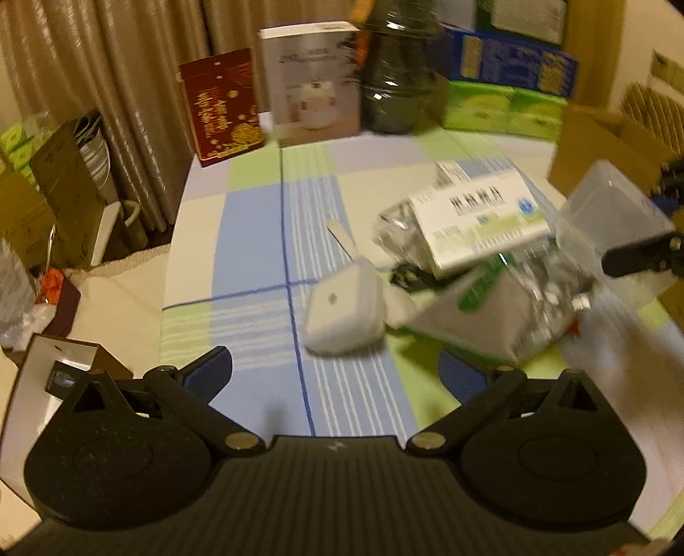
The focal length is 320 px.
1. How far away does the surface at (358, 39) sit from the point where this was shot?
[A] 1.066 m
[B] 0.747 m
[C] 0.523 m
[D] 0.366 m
D
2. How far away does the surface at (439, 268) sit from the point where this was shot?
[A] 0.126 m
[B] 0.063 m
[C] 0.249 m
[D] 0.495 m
C
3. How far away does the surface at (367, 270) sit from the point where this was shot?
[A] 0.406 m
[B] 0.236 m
B
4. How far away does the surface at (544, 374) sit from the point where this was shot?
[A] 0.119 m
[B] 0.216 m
B
